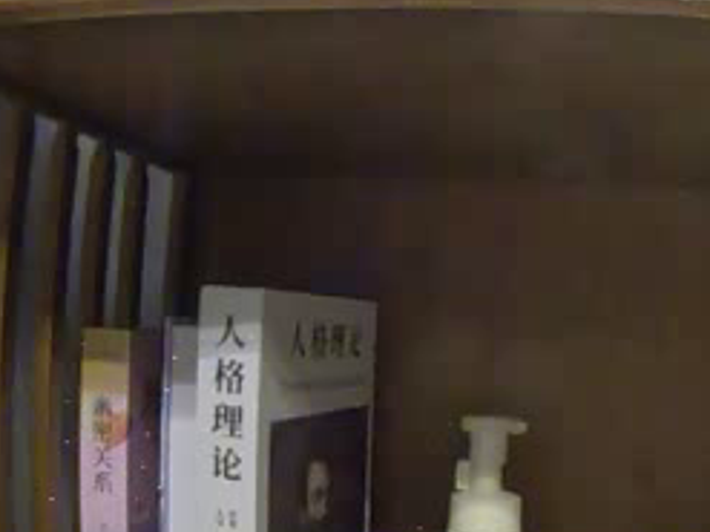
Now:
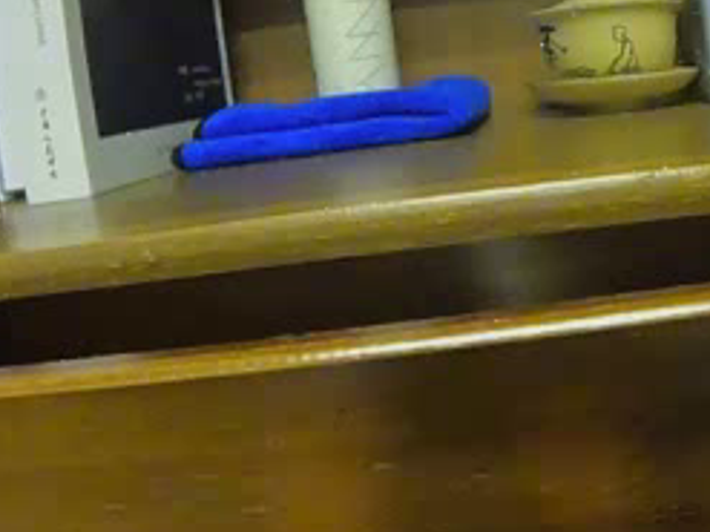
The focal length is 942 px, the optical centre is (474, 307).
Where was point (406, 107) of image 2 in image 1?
out of view
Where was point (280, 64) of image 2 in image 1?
out of view
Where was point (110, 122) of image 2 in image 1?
out of view
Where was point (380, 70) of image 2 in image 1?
out of view
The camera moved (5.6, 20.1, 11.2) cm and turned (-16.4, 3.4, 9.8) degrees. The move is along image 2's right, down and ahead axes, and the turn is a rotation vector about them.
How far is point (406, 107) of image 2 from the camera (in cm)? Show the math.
Same point in image 1: out of view, so can't triangulate
Depth ≈ 42.0 cm
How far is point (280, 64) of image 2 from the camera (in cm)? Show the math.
Same point in image 1: out of view, so can't triangulate
Depth ≈ 55.2 cm
